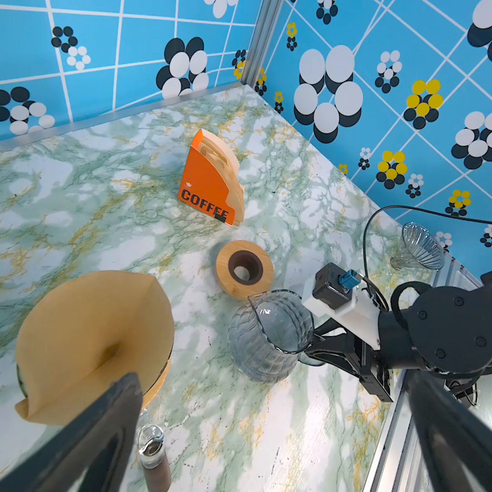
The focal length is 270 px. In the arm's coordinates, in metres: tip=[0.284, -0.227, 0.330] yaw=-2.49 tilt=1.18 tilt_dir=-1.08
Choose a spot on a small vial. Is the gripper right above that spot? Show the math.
Small vial: pixel (155, 455)
Going straight down, the gripper lands at: (171, 443)
Gap right in the picture ≈ -0.022 m
Gap up in the picture ≈ -0.012 m
Picture right, in the arm's axes = (cos(yaw), sin(yaw)) = (cos(-2.49), sin(-2.49)) = (-0.795, -0.606)
Picture up, in the arm's axes = (-sin(yaw), cos(yaw)) = (0.606, -0.795)
Move = gap right × picture right + gap up × picture up = -0.022 × (-0.795, -0.606) + (-0.012) × (0.606, -0.795) = (0.010, 0.023) m
Target = tip + move = (0.284, -0.227) + (0.010, 0.023) = (0.294, -0.204) m
Length of the move = √(0.010² + 0.023²) = 0.025 m
Lined up (within 0.02 m)? 0.025 ≥ 0.02, so no
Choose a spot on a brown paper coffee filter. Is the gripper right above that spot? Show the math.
Brown paper coffee filter: pixel (93, 340)
Going straight down, the gripper lands at: (171, 443)
Gap right in the picture ≈ -0.090 m
Gap up in the picture ≈ 0.057 m
Picture right, in the arm's axes = (cos(yaw), sin(yaw)) = (cos(-2.49), sin(-2.49)) = (-0.795, -0.606)
Picture up, in the arm's axes = (-sin(yaw), cos(yaw)) = (0.606, -0.795)
Move = gap right × picture right + gap up × picture up = -0.090 × (-0.795, -0.606) + 0.057 × (0.606, -0.795) = (0.106, 0.009) m
Target = tip + move = (0.284, -0.227) + (0.106, 0.009) = (0.390, -0.218) m
Length of the move = √(0.106² + 0.009²) = 0.106 m
Lined up (within 0.02 m)? 0.106 ≥ 0.02, so no
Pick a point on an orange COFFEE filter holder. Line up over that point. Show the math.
Orange COFFEE filter holder: pixel (204, 178)
Going straight down, the gripper lands at: (171, 443)
Gap right in the picture ≈ -0.029 m (measured parallel to the ground, though from here the point appears right of the landing spot)
Gap up in the picture ≈ 0.329 m
Picture right, in the arm's axes = (cos(yaw), sin(yaw)) = (cos(-2.49), sin(-2.49)) = (-0.795, -0.606)
Picture up, in the arm's axes = (-sin(yaw), cos(yaw)) = (0.606, -0.795)
Move = gap right × picture right + gap up × picture up = -0.029 × (-0.795, -0.606) + 0.329 × (0.606, -0.795) = (0.222, -0.244) m
Target = tip + move = (0.284, -0.227) + (0.222, -0.244) = (0.506, -0.471) m
Length of the move = √(0.222² + (-0.244)²) = 0.330 m
Lined up before moving (within 0.02 m)? 0.330 ≥ 0.02, so no
